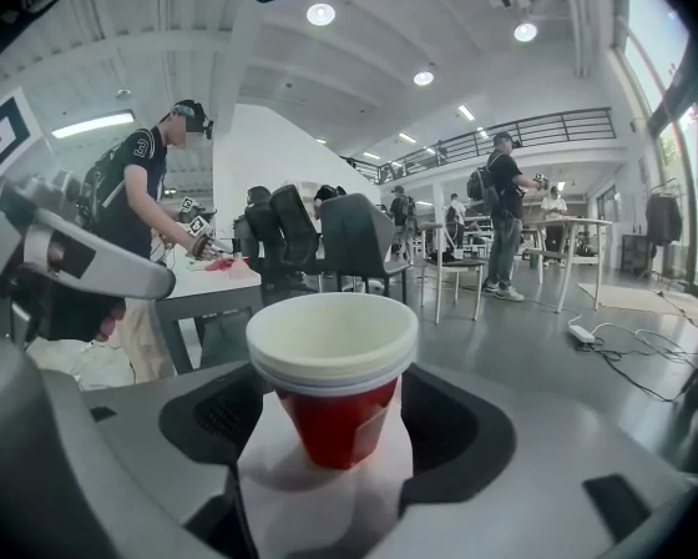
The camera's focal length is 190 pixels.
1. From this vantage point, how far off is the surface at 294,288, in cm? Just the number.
203.3
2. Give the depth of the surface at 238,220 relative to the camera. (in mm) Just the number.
2129
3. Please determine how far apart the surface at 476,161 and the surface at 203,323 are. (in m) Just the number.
5.972
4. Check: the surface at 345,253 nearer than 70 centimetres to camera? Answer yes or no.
No
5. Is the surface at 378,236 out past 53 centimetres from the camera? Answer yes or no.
Yes
